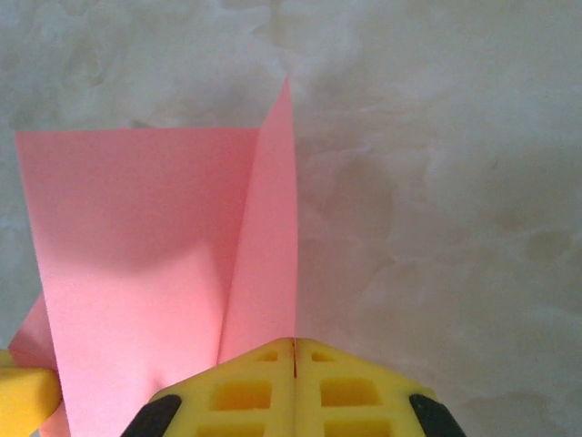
**the spot at pixel (564,197) vs the spot at pixel (82,52), which is further away
Tell me briefly.**
The spot at pixel (82,52) is deeper.

**the spot at pixel (332,33) vs the spot at pixel (524,259), which is further away
Tell me briefly.**
The spot at pixel (332,33) is deeper.

**the spot at pixel (149,373) vs the spot at pixel (405,405), which is further away
Tell me briefly.**
The spot at pixel (149,373) is deeper.

